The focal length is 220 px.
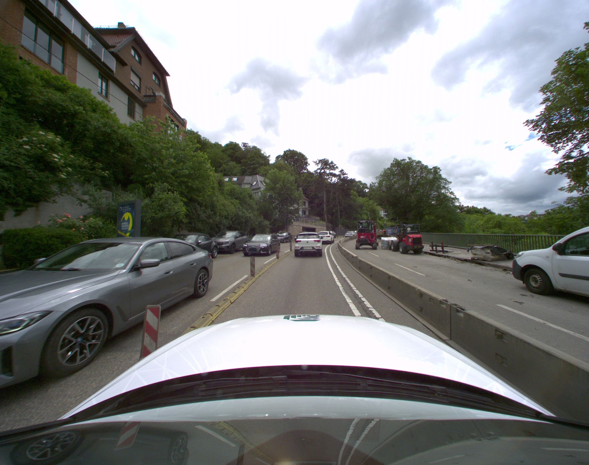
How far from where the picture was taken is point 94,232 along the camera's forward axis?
9490 mm

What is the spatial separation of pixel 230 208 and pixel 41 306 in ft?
68.2

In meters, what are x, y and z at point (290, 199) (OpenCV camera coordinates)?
(-1.53, -5.58, 38.92)

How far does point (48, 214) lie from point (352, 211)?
227 feet

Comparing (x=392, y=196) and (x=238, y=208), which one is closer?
(x=238, y=208)

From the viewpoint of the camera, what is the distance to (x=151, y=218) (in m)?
11.7

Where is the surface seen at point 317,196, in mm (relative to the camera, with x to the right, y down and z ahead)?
(6195, -11242, 73458)

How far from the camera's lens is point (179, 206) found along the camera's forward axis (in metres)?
12.6

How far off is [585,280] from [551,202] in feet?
26.1

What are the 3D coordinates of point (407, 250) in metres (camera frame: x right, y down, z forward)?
(7.27, 1.24, 14.73)

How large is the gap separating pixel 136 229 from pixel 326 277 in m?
7.35

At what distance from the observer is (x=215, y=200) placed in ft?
60.6

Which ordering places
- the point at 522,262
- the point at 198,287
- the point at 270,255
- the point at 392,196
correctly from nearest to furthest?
the point at 198,287 → the point at 522,262 → the point at 270,255 → the point at 392,196

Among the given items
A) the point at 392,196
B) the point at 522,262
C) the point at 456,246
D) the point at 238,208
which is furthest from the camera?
the point at 392,196

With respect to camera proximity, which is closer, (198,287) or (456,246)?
(198,287)

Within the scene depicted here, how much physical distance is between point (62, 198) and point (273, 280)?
11.7m

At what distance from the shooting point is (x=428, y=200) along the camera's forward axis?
38.3 meters

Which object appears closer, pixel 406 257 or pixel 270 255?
pixel 406 257

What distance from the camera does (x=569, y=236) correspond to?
4.78 m

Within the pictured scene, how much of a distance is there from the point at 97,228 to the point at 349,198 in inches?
2409

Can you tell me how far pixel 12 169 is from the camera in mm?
8617

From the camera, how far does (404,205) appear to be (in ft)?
119

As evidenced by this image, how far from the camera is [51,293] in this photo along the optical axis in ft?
8.35
